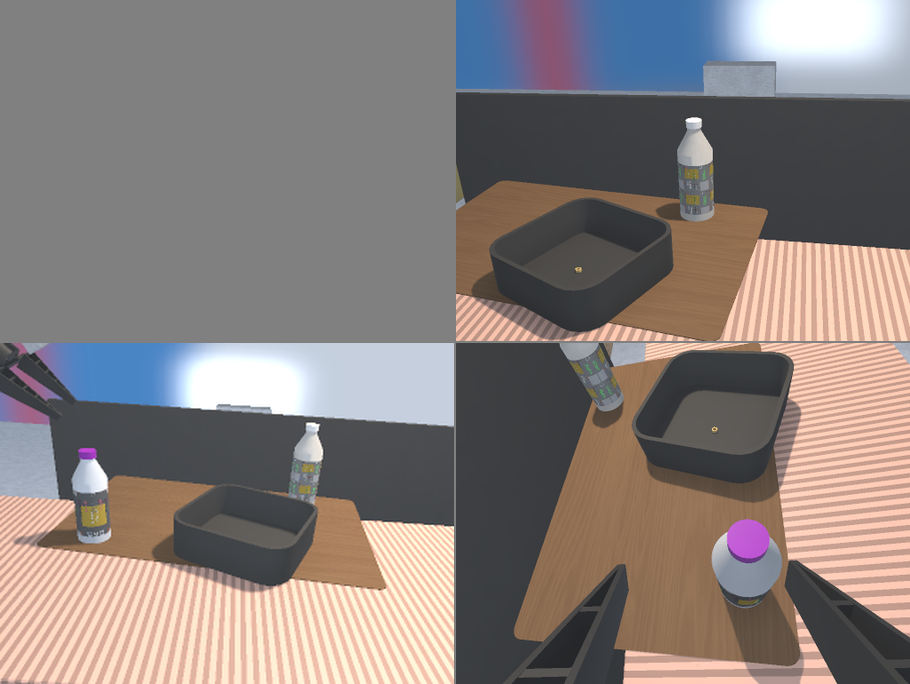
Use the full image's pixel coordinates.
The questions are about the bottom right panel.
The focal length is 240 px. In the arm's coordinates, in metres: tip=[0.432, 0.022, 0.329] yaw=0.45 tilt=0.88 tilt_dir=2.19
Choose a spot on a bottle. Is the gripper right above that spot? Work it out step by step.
Bottle: pixel (746, 575)
Where the gripper would land if lowered vertically: (727, 615)
Offset right in the picture ≈ 0.022 m
Offset up in the picture ≈ 0.020 m
Picture right, in the arm's axes = (cos(yaw), sin(yaw)) = (cos(0.45), sin(0.45)) = (0.900, 0.435)
Picture up, in the arm's axes = (-sin(yaw), cos(yaw)) = (-0.435, 0.900)
Move = offset right × picture right + offset up × picture up = 0.022 × (0.900, 0.435) + 0.020 × (-0.435, 0.900) = (0.011, 0.028) m
Goal = tip + move = (0.432, 0.022) + (0.011, 0.028) = (0.443, 0.050) m
Length of the move = √(0.011² + 0.028²) = 0.030 m
Lined up (within 0.02 m)? 0.030 ≥ 0.02, so no
